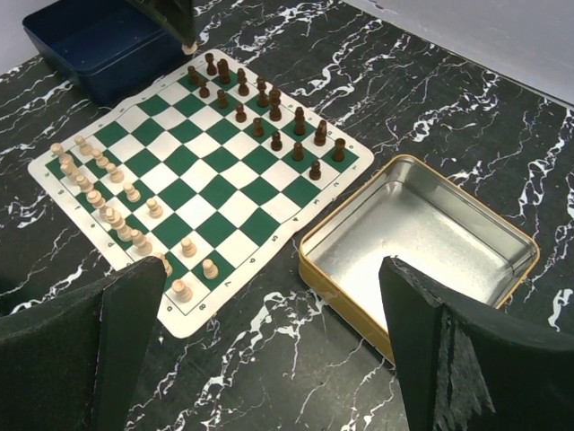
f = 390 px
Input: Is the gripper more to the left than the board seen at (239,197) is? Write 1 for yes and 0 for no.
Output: 0
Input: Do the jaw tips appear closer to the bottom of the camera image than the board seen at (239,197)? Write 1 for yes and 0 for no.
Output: 1
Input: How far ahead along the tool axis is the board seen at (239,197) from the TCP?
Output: roughly 25.2 centimetres
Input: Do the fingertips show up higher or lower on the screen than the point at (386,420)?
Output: higher
